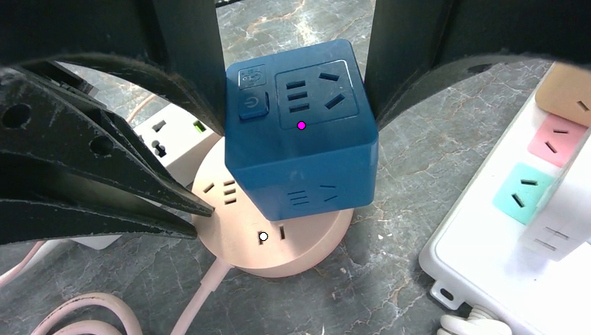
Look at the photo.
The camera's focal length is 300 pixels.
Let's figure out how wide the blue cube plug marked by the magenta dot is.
0.057 m
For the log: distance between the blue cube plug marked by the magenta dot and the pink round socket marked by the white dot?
0.078 m
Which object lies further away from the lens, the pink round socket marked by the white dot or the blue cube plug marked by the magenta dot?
The pink round socket
